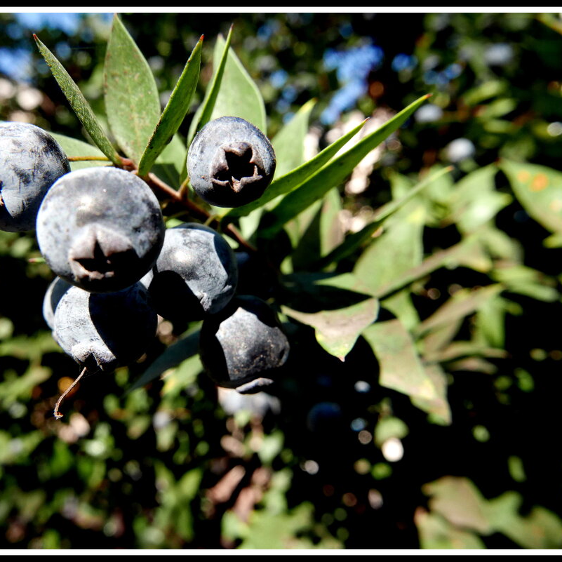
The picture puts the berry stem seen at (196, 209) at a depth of two inches.
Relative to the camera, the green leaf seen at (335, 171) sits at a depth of two inches.
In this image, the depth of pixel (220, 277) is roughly two inches.
